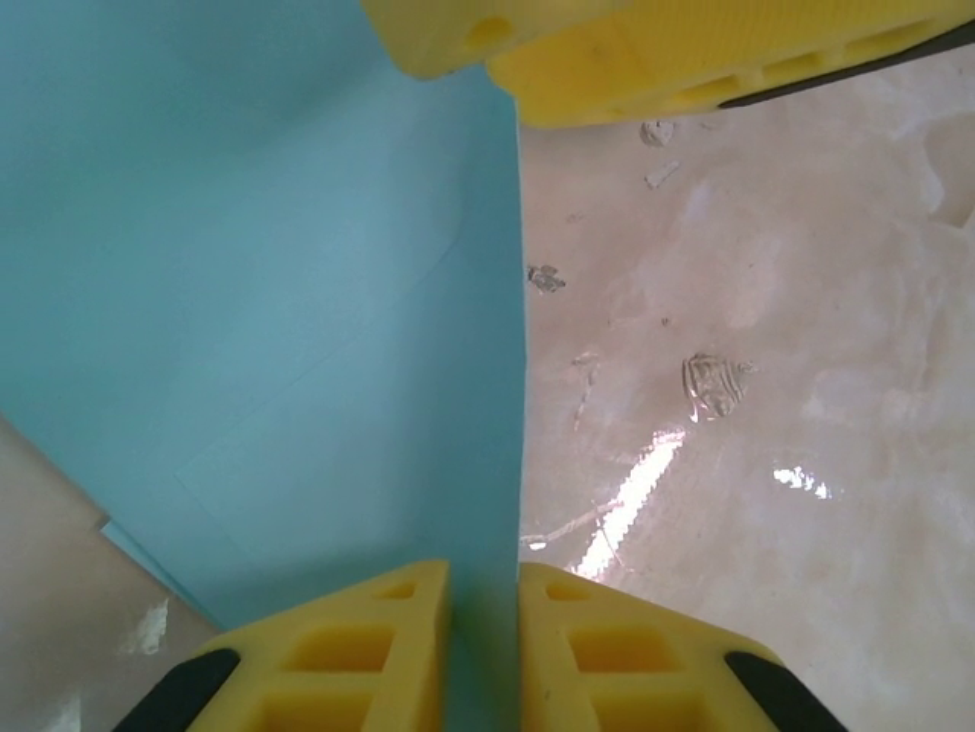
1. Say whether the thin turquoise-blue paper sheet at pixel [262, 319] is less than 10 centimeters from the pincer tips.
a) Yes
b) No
a
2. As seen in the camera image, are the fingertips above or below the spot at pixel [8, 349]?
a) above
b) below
b
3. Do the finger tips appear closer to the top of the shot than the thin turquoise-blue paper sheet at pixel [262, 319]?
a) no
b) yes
a
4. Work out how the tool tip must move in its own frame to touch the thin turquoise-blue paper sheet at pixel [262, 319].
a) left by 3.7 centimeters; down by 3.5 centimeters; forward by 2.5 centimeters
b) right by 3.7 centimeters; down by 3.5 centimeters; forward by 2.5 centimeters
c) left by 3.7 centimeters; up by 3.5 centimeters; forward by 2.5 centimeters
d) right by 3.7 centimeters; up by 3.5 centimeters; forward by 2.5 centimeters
c
